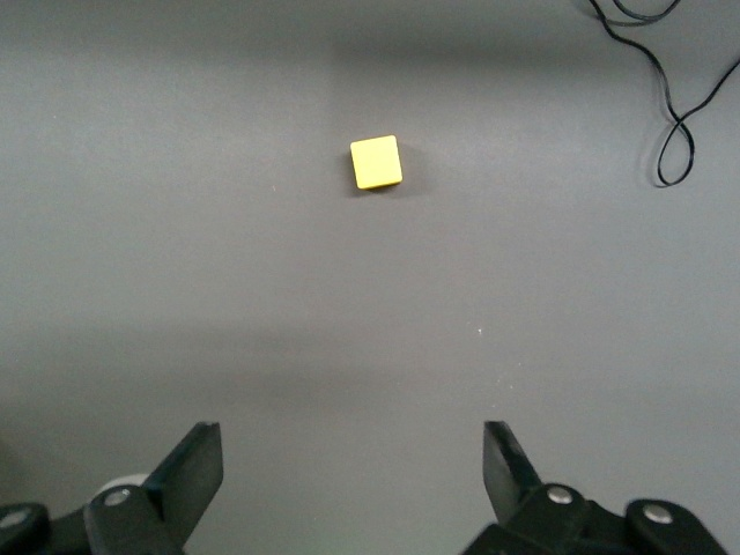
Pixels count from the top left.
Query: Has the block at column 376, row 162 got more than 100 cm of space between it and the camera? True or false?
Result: false
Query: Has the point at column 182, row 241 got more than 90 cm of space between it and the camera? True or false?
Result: false
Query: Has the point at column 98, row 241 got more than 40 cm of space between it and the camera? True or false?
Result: true
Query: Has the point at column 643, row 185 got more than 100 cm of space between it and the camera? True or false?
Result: false
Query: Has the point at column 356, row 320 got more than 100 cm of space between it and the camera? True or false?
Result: false
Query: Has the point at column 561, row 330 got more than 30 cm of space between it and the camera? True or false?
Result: true
